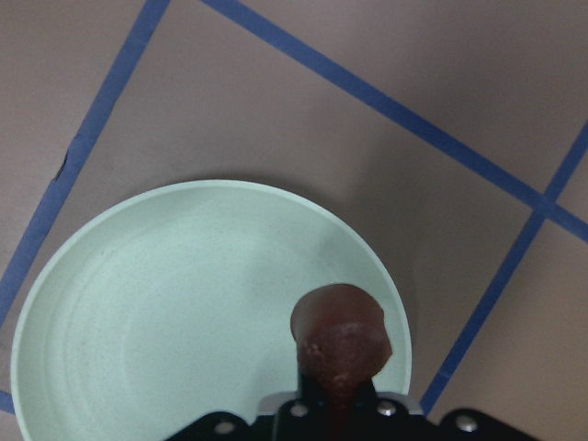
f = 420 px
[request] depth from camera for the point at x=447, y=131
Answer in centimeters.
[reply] That's 23.7 cm.
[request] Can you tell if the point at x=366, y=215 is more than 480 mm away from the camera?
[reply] no
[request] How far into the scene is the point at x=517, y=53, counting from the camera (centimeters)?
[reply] It's about 23.5 cm away.
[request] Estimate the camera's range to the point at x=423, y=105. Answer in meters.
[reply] It's about 0.233 m away.
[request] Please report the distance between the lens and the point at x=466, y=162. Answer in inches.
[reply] 9.5 in from the camera.
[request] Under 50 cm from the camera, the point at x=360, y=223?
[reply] yes
